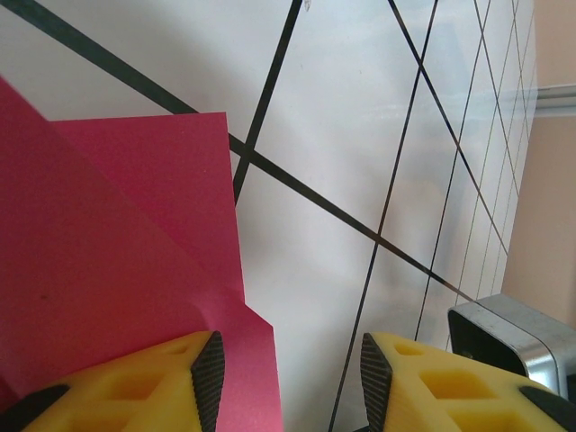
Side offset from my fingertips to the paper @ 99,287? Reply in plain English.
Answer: That's 3.9 centimetres left.
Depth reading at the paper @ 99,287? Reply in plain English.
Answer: About 7.1 centimetres.
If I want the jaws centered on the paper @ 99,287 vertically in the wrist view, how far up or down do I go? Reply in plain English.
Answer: 2.8 centimetres up in the wrist view.
